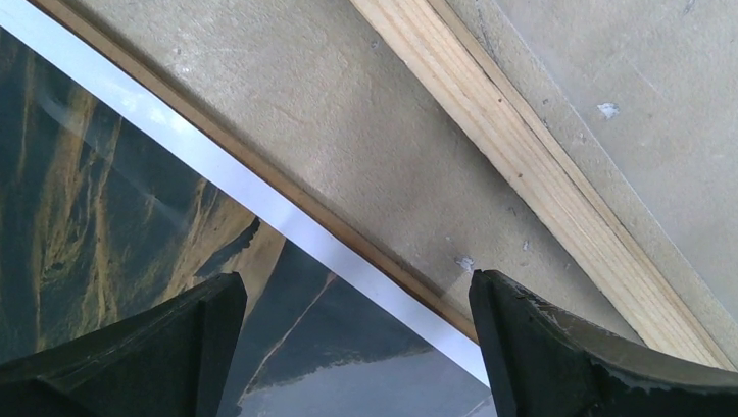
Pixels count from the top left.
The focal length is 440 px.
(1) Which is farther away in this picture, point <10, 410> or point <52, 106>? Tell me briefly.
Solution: Point <52, 106>.
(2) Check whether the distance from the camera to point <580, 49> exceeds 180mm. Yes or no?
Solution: no
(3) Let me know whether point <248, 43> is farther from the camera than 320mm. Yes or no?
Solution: no
